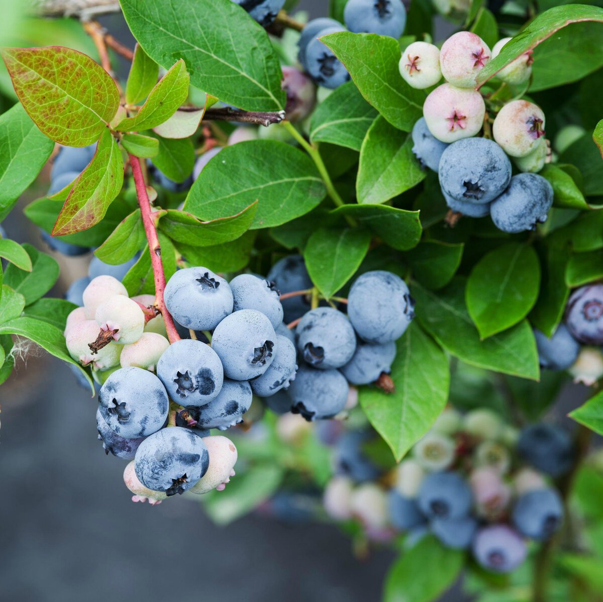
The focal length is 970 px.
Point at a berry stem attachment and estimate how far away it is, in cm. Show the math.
Pixel: (153, 248)
Endpoints: (131, 154), (171, 340)
Apparent span = √((171 - 131)² + (340 - 154)²) = 190 px
Real span ≈ 4.1 cm
Depth = focal length · real span / apparent span = 970 · 4.1 / 190 = 20.9 cm
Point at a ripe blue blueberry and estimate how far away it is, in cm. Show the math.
Pixel: (171, 460)
Endpoints: (135, 472), (207, 448)
Apparent span = √((207 - 135)² + (472 - 448)²) = 76 px
Real span ≈ 1.5 cm
Depth = focal length · real span / apparent span = 970 · 1.5 / 76 = 19.1 cm
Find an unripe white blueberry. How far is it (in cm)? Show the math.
Pixel: (453, 113)
Endpoints: (422, 111), (485, 114)
Apparent span = √((485 - 422)² + (114 - 111)²) = 63 px
Real span ≈ 1.4 cm
Depth = focal length · real span / apparent span = 970 · 1.4 / 63 = 21.6 cm
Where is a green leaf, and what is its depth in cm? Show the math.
Pixel: (256, 183)
Endpoints: (189, 192), (319, 179)
Apparent span = √((319 - 189)² + (192 - 179)²) = 131 px
Real span ≈ 3.1 cm
Depth = focal length · real span / apparent span = 970 · 3.1 / 131 = 23.0 cm
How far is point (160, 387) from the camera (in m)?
0.19
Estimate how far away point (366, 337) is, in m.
0.23
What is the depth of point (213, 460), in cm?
19.8
